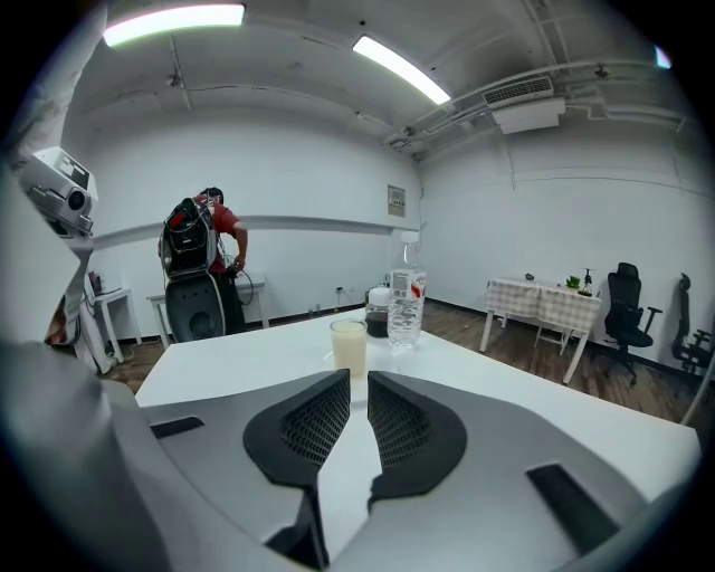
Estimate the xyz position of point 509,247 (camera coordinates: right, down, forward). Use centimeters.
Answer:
(217.3, -59.5, 191.1)

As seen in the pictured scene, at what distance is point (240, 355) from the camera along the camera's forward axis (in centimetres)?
29.1

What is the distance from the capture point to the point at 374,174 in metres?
2.526

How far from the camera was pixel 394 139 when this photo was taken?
2.301 meters

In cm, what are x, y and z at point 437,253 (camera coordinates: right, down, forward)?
(148.5, -67.5, 298.1)

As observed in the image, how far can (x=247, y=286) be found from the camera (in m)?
1.204

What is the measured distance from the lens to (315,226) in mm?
2323

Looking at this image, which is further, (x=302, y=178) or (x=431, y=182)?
(x=431, y=182)

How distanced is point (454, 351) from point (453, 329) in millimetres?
2039

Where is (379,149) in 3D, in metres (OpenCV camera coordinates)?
(0.363, -2.452, 2.457)

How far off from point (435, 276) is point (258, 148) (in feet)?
11.502

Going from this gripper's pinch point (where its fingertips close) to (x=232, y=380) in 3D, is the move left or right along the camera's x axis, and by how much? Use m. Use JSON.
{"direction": "left", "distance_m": 0.199}

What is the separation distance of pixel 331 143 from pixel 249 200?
146.7 cm

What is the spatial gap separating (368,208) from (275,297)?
1991 millimetres

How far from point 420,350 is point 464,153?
348.7 cm

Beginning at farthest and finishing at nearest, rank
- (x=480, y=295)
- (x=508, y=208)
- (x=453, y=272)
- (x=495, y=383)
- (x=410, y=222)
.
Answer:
(x=410, y=222) → (x=453, y=272) → (x=480, y=295) → (x=508, y=208) → (x=495, y=383)

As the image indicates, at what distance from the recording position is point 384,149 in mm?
2511

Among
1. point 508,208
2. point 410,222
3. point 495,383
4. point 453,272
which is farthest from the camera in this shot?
point 410,222

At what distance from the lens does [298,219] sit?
2.184 metres

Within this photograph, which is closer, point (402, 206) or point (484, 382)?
point (484, 382)

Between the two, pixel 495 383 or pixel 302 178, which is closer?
pixel 495 383

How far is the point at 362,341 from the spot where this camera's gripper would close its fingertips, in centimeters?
13.9

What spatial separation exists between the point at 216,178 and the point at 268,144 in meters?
0.800

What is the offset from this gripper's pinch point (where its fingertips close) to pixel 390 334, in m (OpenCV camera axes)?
(0.072, 0.041, 0.230)

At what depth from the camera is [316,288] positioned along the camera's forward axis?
2530mm

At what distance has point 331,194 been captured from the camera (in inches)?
88.71

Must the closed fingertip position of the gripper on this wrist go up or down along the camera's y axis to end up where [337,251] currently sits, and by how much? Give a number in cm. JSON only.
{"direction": "up", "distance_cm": 62.6}
